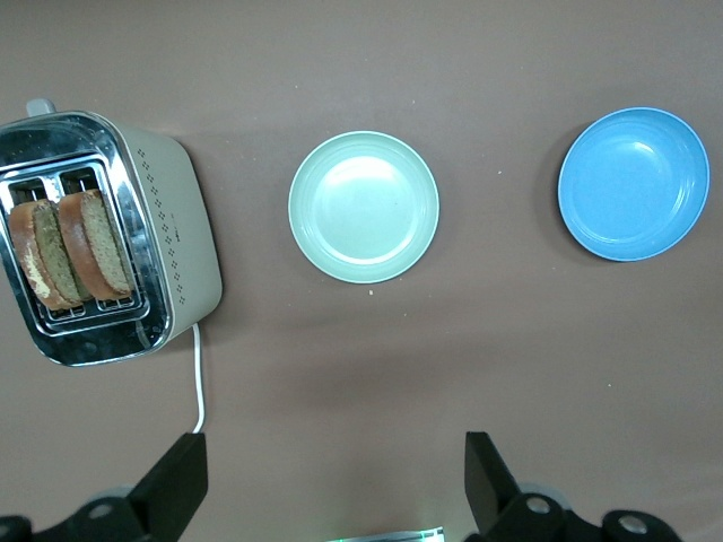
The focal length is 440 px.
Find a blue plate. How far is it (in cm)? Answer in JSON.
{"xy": [633, 182], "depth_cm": 58.3}
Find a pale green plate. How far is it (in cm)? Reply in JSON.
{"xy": [364, 207], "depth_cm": 59.0}
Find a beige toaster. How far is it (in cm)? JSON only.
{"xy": [175, 225], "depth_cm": 48.7}
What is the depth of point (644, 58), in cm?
56.4
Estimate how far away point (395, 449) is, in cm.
66.3
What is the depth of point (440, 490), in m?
0.674
